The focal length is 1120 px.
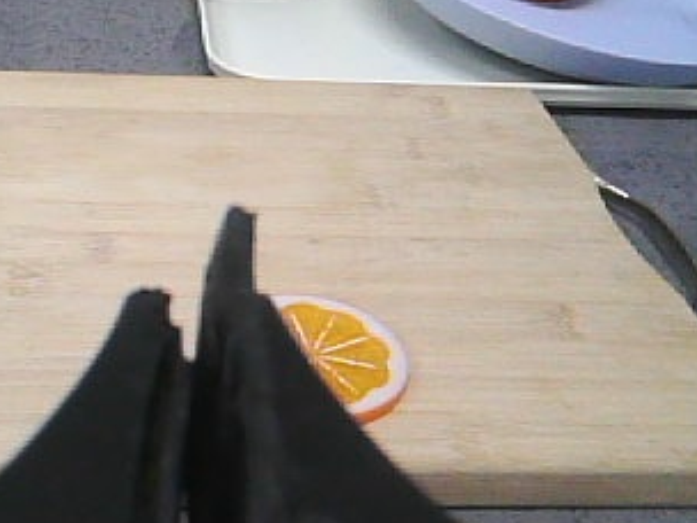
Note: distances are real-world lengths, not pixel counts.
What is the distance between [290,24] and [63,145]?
20.7 centimetres

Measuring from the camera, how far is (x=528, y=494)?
33.6 cm

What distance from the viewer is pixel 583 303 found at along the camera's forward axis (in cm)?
39.9

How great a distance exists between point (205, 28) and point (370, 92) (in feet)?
0.333

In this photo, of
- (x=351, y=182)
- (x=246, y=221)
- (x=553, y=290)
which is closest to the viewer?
(x=246, y=221)

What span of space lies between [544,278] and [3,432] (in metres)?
0.194

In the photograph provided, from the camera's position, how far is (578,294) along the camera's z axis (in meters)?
0.403

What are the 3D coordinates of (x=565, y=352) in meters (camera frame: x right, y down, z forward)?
(0.068, 0.028, 0.375)

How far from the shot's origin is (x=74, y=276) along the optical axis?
37.0 cm

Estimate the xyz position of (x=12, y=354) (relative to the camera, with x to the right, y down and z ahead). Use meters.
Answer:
(-0.100, 0.028, 0.335)

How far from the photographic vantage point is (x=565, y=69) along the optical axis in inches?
21.99

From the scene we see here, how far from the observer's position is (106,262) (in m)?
0.378

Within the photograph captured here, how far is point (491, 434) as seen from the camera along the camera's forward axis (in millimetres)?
339

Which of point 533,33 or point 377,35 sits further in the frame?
point 377,35

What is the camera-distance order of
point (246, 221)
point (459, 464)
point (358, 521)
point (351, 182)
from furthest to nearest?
1. point (351, 182)
2. point (459, 464)
3. point (246, 221)
4. point (358, 521)

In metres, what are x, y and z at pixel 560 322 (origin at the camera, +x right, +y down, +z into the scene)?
(0.069, 0.019, 0.389)

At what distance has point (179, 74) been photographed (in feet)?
1.784

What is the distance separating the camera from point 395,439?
1.084ft

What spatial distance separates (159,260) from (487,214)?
13.0cm

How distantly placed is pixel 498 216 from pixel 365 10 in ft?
0.782

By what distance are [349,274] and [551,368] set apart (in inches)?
2.85

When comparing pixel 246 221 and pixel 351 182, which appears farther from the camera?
pixel 351 182

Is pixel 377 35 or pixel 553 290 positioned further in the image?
pixel 377 35
